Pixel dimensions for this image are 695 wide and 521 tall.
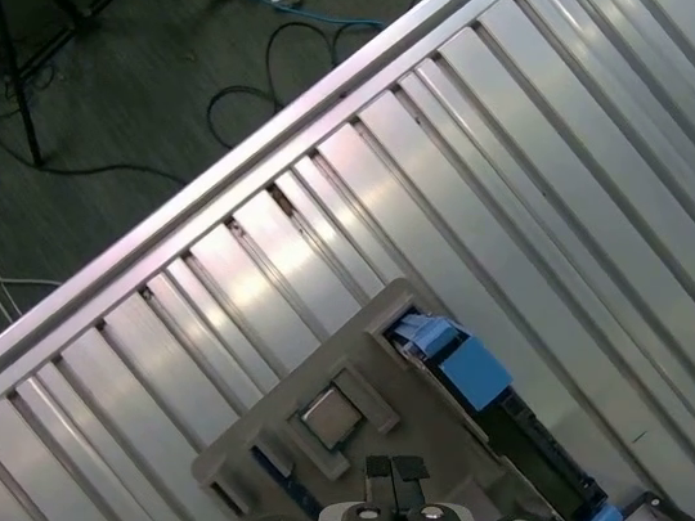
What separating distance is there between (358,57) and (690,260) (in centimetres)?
29.7

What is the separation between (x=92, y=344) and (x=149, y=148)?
957 mm

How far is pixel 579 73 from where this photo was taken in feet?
1.294

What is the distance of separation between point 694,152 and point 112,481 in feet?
1.645

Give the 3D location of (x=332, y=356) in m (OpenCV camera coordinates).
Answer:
(-0.010, 0.069, 0.363)

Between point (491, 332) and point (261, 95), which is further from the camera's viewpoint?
point (261, 95)

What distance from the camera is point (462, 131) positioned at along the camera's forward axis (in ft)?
1.281

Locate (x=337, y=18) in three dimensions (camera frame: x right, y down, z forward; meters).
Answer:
(-0.023, -0.589, 1.266)

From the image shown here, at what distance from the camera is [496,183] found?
1.263 feet

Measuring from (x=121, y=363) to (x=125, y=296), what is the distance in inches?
1.92

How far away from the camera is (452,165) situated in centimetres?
38.8

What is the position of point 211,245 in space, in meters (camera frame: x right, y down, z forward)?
(-0.099, -0.011, 0.377)

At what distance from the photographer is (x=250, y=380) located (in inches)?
14.56

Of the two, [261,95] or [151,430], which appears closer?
[151,430]

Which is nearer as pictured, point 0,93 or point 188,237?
point 188,237

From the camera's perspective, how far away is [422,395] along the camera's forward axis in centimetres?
36.1

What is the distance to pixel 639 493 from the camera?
1.203ft

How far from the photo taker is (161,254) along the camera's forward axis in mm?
377

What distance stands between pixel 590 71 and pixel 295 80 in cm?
95.6

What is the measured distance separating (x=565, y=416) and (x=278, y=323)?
22.4cm

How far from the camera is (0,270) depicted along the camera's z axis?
120.5 centimetres
